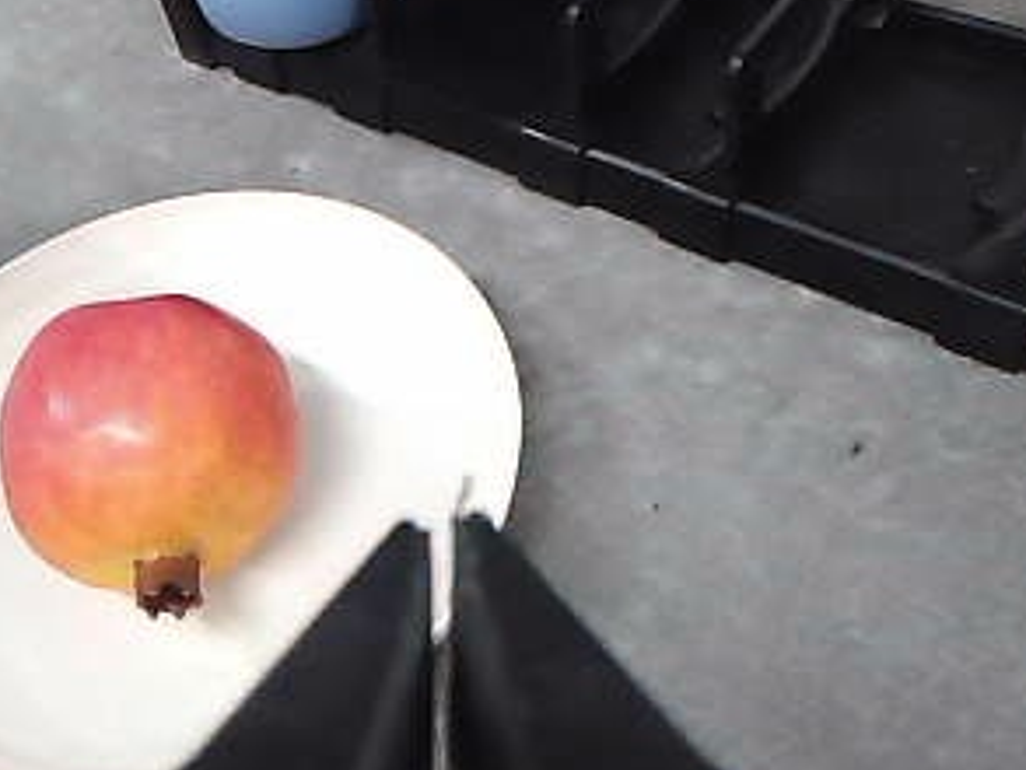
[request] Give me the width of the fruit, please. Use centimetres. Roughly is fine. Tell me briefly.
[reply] About 8 centimetres.
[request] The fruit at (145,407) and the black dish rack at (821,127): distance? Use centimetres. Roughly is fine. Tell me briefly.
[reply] I get 23 centimetres.
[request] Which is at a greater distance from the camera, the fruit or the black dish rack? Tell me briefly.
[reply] The black dish rack, by depth.
